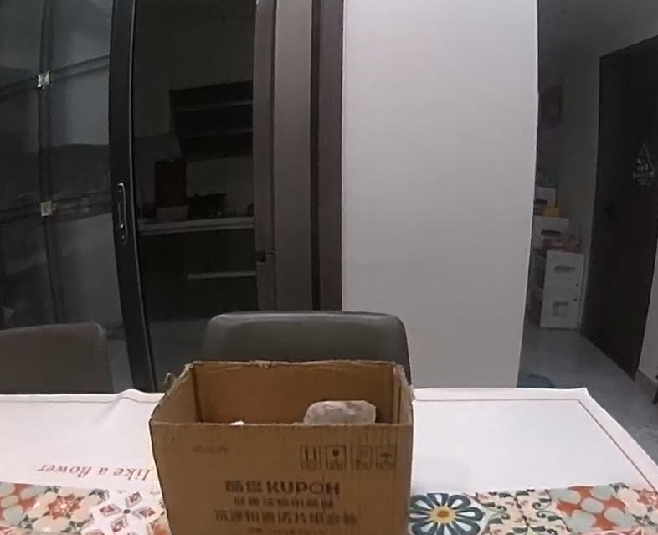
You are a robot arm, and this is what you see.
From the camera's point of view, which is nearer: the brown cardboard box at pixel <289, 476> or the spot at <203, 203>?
The brown cardboard box at pixel <289, 476>.

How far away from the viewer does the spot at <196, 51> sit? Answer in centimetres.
355 centimetres.

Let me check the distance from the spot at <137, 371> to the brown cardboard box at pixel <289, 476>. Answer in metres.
1.58 metres.

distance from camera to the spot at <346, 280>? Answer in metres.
1.62 metres.

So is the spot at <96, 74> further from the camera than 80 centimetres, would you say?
Yes.

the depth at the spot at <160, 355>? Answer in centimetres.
310 centimetres.

